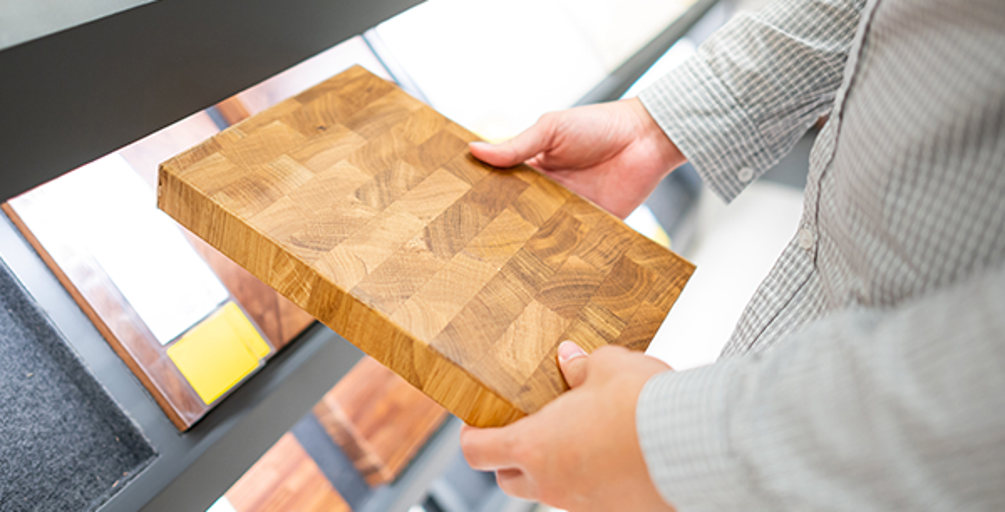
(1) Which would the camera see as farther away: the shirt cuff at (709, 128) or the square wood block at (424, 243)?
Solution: shirt cuff
